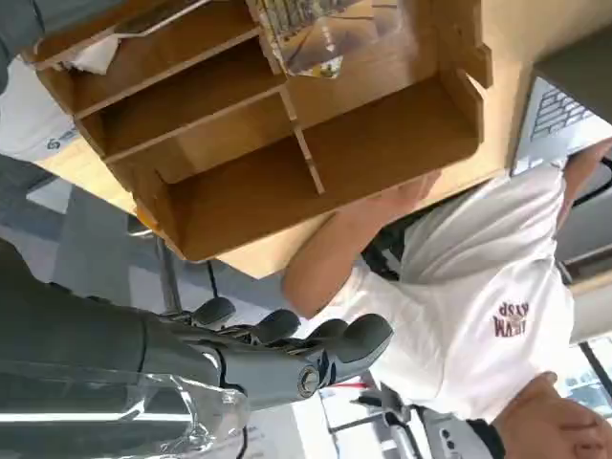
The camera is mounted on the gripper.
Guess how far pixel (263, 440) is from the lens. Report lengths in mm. 5129
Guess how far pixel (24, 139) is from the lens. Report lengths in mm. 265
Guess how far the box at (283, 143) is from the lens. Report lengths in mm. 282
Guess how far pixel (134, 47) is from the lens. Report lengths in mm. 197
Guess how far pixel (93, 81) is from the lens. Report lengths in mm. 194
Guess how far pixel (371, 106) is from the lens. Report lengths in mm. 280
